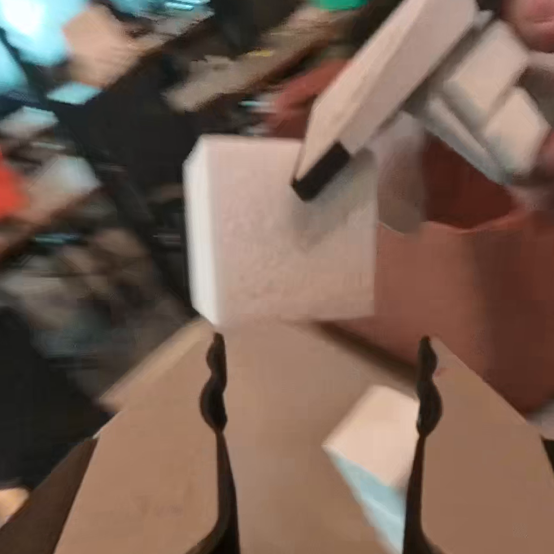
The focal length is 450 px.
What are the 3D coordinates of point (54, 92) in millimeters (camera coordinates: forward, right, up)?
(1236, -494, 387)

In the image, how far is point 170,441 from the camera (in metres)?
0.09

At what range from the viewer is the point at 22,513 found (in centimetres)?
7.3

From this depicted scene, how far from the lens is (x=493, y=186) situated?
2.275 ft

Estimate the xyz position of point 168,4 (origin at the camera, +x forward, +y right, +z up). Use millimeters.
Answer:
(4320, -796, 2019)

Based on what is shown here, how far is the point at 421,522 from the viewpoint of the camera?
0.212 ft

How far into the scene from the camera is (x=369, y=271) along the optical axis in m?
0.14

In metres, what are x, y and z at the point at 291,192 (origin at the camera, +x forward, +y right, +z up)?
(0.132, 0.005, 0.020)

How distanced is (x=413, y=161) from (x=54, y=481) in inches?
7.04

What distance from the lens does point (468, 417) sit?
0.289 ft

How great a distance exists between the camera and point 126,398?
2.525 feet

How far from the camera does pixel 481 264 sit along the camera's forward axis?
0.39 m

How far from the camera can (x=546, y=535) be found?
60mm
